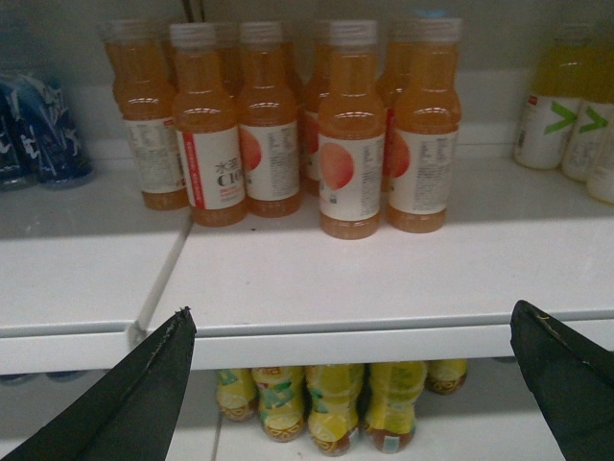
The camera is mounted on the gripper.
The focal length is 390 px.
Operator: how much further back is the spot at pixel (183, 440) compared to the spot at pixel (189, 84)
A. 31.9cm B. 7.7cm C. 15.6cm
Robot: C
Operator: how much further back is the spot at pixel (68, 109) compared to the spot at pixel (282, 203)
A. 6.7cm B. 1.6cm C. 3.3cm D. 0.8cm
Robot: A
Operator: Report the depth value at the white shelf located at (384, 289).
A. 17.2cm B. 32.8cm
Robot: B
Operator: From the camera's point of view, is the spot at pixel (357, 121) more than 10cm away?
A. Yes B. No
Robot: A
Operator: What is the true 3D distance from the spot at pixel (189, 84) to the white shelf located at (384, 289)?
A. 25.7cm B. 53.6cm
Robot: A
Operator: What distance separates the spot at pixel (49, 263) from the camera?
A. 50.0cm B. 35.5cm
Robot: B
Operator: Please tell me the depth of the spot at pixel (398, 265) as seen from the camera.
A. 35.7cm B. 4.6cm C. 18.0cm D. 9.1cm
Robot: A
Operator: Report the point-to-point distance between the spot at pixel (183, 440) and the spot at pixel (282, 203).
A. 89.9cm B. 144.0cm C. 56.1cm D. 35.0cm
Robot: D
